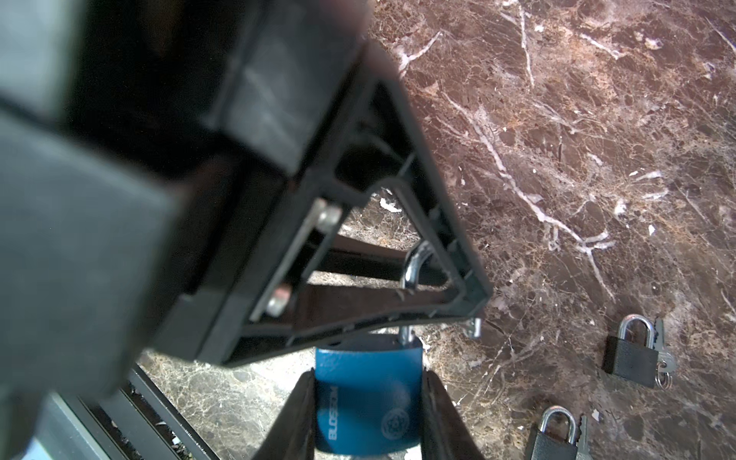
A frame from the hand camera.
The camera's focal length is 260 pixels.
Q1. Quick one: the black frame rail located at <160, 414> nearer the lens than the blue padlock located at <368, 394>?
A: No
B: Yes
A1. A: No

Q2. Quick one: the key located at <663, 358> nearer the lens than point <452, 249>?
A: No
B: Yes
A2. A: No

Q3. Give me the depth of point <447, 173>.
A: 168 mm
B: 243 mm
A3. B: 243 mm

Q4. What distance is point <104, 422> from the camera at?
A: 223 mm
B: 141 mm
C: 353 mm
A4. A: 223 mm

